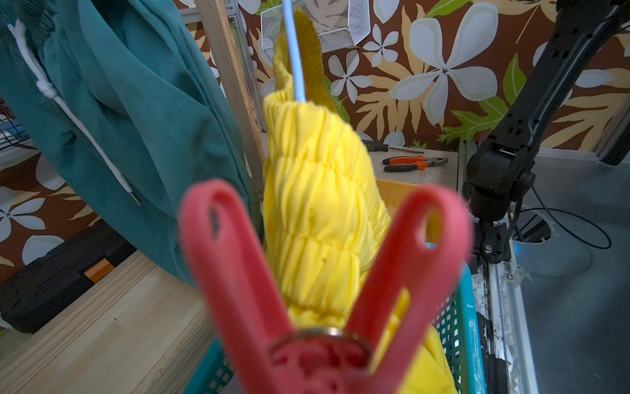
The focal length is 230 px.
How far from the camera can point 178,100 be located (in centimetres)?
15.1

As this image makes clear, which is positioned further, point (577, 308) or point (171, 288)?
point (171, 288)

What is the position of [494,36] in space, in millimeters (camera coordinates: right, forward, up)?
(408, 518, 341)

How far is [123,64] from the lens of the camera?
0.458 ft

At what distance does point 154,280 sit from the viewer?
45.0 centimetres

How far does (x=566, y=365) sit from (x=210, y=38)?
2.181ft

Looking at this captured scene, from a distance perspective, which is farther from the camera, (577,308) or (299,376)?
(577,308)

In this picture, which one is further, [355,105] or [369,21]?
[355,105]

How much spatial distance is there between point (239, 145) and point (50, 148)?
283 millimetres

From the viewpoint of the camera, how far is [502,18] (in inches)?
19.47

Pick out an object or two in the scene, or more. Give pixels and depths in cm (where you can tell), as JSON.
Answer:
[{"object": "yellow shorts", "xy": [315, 207]}, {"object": "red clothespin", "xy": [235, 263]}, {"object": "teal shorts", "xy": [139, 111], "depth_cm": 15.3}, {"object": "brassy metal spring ring", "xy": [322, 334]}]

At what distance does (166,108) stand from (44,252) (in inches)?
23.07

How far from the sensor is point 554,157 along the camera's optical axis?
0.567 metres

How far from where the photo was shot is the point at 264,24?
68.1 cm

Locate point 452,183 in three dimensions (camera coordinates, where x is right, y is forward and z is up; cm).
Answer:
(33.4, 55.3, 3.2)

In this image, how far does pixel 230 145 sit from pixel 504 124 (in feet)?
1.378

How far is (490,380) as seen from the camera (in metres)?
0.281

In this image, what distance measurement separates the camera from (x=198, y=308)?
394mm
